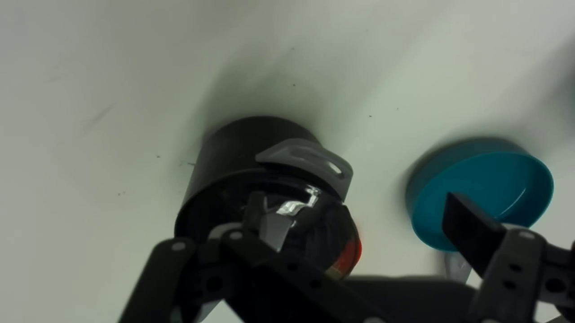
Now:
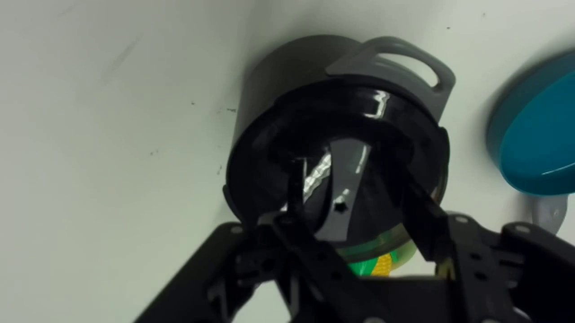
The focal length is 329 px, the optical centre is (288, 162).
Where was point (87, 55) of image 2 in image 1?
[68, 113]
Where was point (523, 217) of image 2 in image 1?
[442, 266]
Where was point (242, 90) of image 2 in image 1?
[200, 150]
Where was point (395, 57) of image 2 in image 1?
[328, 134]
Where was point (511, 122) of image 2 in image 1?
[419, 193]
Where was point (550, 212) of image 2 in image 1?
[458, 264]
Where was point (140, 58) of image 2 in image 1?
[114, 119]
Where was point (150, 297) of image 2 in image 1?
[107, 320]
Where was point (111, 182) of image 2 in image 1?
[79, 216]
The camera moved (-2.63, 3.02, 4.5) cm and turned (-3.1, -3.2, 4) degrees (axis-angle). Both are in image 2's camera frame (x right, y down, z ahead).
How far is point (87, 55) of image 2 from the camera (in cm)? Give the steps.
Match in image 1: (68, 113)
Lens distortion: small
With the camera's turn undone = (68, 113) rotated by (3.1, 3.2, -4) degrees = (89, 111)
Shift in y = 111 - 55 = 56 px
Pixels from centre = 111 - 162 = -51 px
Depth = (focal length · move down - pixels from centre · move ahead) / shift = (329 · 3.02 - (-51) · 4.5) / 56 = (993.58 - (-229.5)) / 56 = 1223.08 / 56 = 21.8 cm
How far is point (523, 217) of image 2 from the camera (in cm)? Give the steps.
Match in image 1: (442, 266)
Lens distortion: small
With the camera's turn undone = (442, 266) rotated by (3.1, 3.2, -4) degrees = (469, 238)
Shift in x = 469 - 523 = -54 px
Pixels from centre = 469 - 288 = 181 px
Depth = (focal length · move right - pixels from centre · move ahead) / shift = (329 · (-2.63) - 181 · 4.5) / (-54) = (-865.27 - 814.5) / (-54) = -1679.77 / (-54) = 31.1 cm
